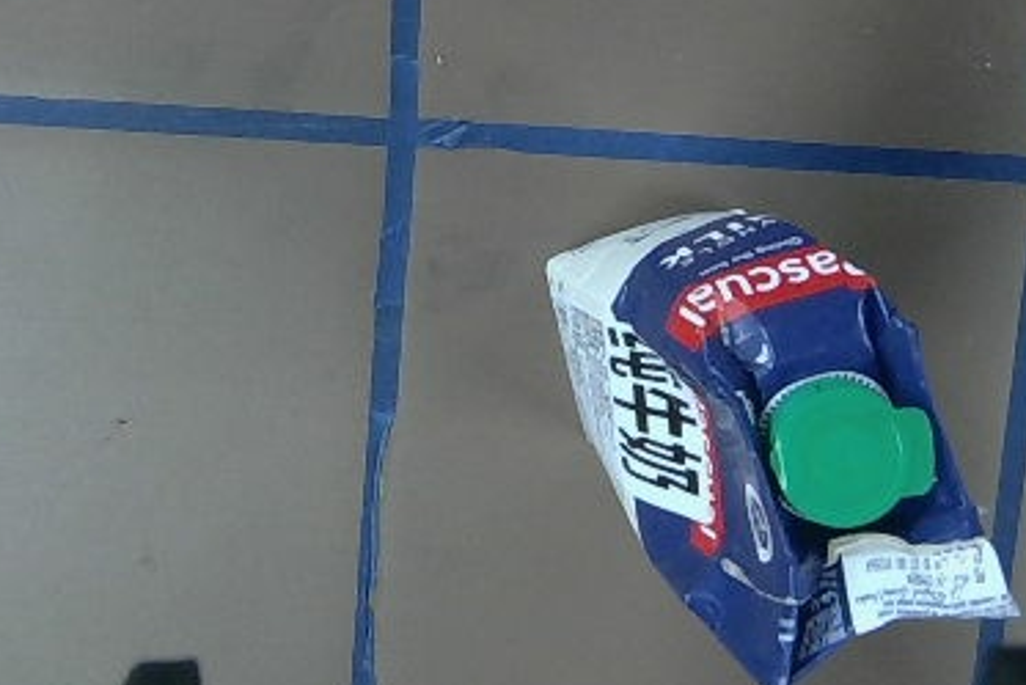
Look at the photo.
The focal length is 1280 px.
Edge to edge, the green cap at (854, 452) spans 3.5 cm.
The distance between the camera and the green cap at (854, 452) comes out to 27.0 cm.
